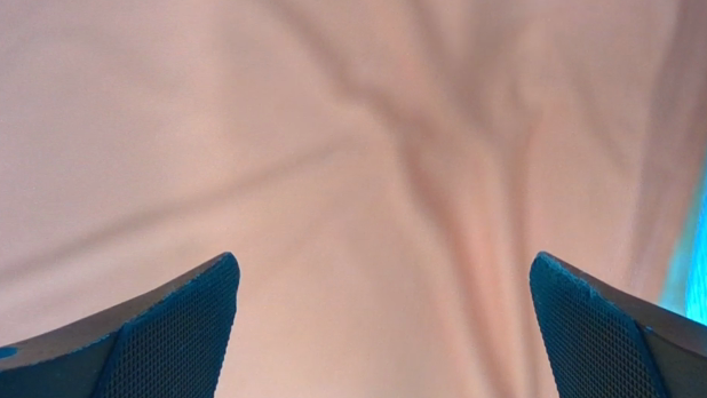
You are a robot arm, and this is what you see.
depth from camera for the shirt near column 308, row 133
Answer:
approx. 29.1 cm
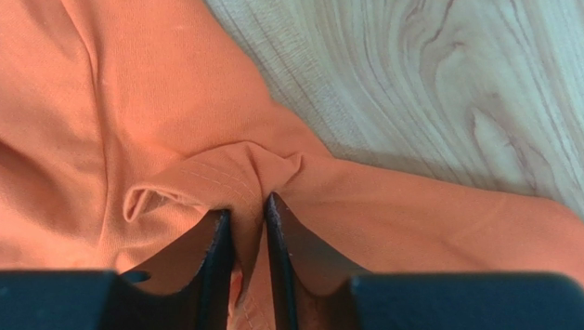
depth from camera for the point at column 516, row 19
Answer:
approx. 14.7 cm
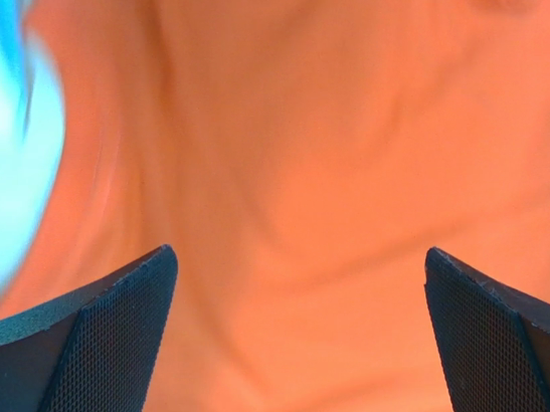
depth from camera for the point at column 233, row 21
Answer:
approx. 24.2 cm
